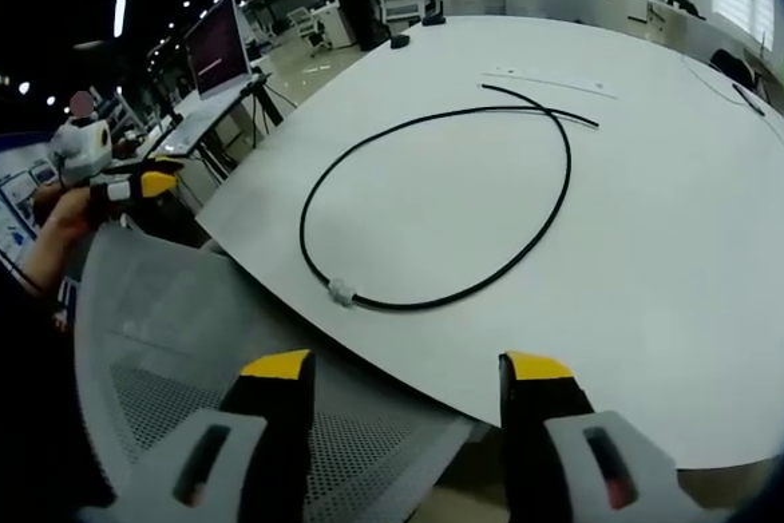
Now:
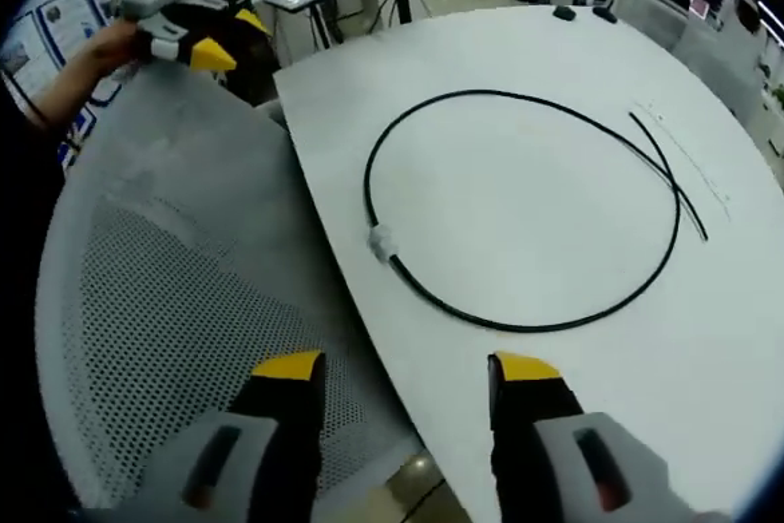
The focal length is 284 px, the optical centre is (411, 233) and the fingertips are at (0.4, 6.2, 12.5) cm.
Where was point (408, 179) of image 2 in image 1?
[338, 236]
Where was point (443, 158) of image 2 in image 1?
[357, 206]
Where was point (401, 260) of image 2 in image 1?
[362, 296]
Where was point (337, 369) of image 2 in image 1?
[362, 407]
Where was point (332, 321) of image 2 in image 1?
[334, 376]
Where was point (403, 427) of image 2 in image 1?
[445, 416]
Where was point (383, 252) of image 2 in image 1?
[345, 298]
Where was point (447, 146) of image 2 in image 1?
[357, 196]
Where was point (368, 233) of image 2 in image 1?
[327, 292]
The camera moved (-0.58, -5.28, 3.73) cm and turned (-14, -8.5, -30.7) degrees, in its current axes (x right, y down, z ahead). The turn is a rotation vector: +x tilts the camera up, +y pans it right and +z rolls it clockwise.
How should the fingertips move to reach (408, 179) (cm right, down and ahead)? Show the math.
Match in image 1: (338, 236)
Lens distortion: small
With the camera's turn undone = (338, 236) rotated by (14, 8.5, 30.7) degrees = (405, 142)
Parallax in y = 142 − 179 = -37 px
Pixels from centre = 142 − 233 = -91 px
Depth = (focal length × move down − pixels from centre × move ahead) ÷ parallax = (284 × (-5.28) − (-91) × 3.73) ÷ (-37) = (-1499.52 − (-339.43)) ÷ (-37) = -1160.09 ÷ (-37) = 31.4 cm
Right of the camera = (x − centre x) × depth ÷ focal length = (408 − 411) × 31.4 ÷ 284 = -0.3 cm
Down from the camera = (y − centre y) × depth ÷ focal length = (179 − 233) × 31.4 ÷ 284 = -6.0 cm
From the fingertips = (right, down, depth) − fingertips = (-0.3, -6.0, 31.4) − (0.4, 6.2, 12.5) = (-0.7, -12.2, 18.9) cm
Is that point where the fingertips would close? no
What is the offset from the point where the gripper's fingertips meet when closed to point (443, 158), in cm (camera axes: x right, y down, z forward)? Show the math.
Match in image 1: (357, 206)
Lens distortion: small
With the camera's turn undone = (357, 206) rotated by (14, 8.5, 30.7) degrees = (437, 123)
Parallax in y = 123 − 158 = -35 px
Pixels from centre = 123 − 233 = -110 px
Depth = (focal length × move down − pixels from centre × move ahead) ÷ parallax = (284 × (-5.28) − (-110) × 3.73) ÷ (-35) = (-1499.52 − (-410.3)) ÷ (-35) = -1089.22 ÷ (-35) = 31.1 cm
Right of the camera ≈ 3.7 cm
Down from the camera ≈ -8.5 cm
From the fingertips = (right, down, depth) − fingertips = (3.7, -8.5, 31.1) − (0.4, 6.2, 12.5) = (3.3, -14.7, 18.6) cm
Is that point where the fingertips would close? no
